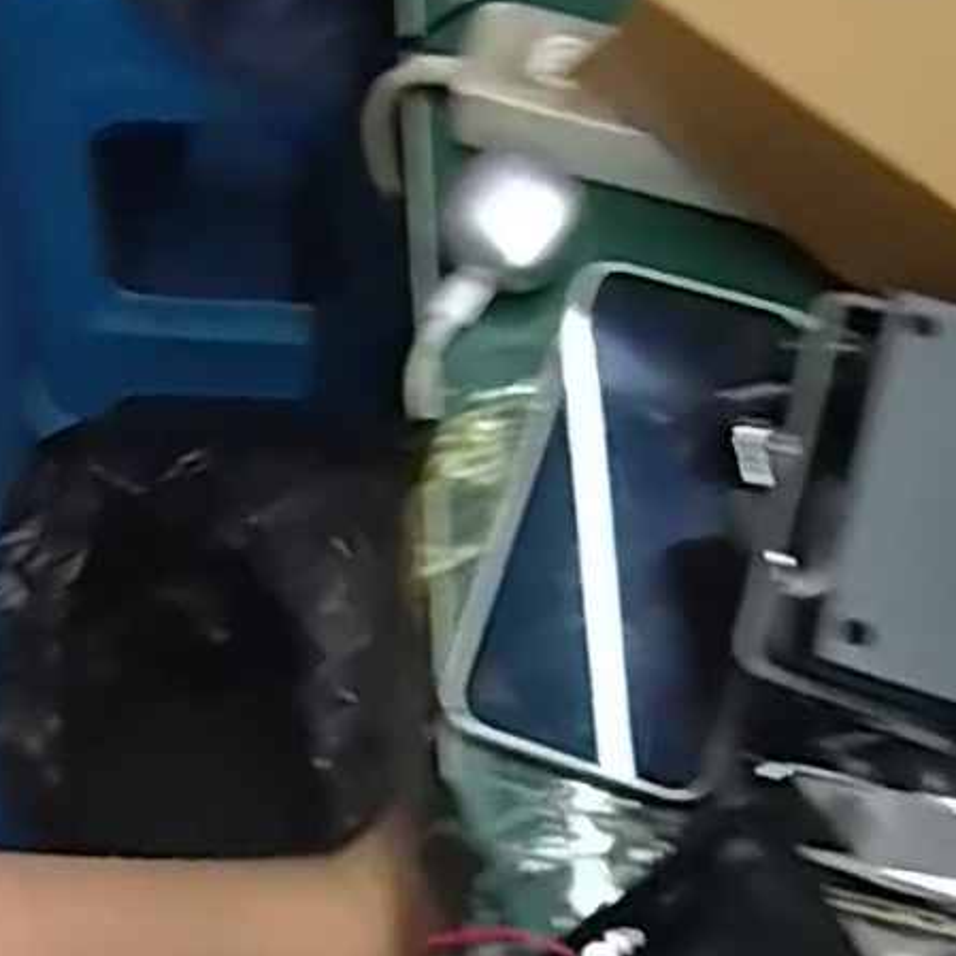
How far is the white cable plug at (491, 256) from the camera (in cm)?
44.9
